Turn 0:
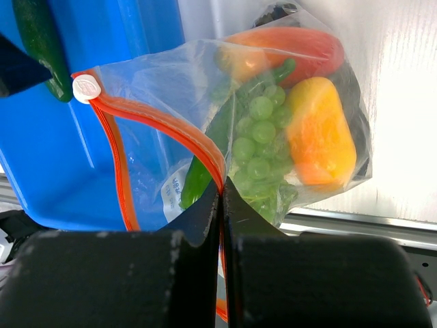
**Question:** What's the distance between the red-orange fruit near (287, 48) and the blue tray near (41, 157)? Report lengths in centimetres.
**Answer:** approximately 42.4 centimetres

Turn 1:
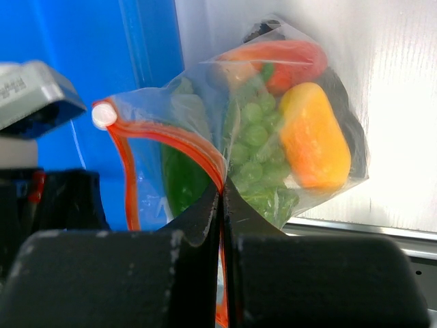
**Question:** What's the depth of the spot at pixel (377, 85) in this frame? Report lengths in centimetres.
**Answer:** approximately 29.6 centimetres

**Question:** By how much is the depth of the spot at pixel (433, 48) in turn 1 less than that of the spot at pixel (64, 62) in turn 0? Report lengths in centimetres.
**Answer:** 15.6 centimetres

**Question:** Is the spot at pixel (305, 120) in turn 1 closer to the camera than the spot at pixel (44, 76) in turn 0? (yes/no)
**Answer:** yes

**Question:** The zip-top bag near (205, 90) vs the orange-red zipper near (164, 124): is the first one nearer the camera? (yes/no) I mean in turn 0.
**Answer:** no

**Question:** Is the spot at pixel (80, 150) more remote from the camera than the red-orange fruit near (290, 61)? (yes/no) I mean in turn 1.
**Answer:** yes

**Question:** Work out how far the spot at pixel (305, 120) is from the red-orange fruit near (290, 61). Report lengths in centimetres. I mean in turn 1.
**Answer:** approximately 6.1 centimetres

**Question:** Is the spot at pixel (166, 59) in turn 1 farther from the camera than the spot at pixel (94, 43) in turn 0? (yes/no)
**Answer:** no

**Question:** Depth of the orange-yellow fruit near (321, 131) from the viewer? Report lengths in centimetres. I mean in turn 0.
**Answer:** approximately 24.4 centimetres

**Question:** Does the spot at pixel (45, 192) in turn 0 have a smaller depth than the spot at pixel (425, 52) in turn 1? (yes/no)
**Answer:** no

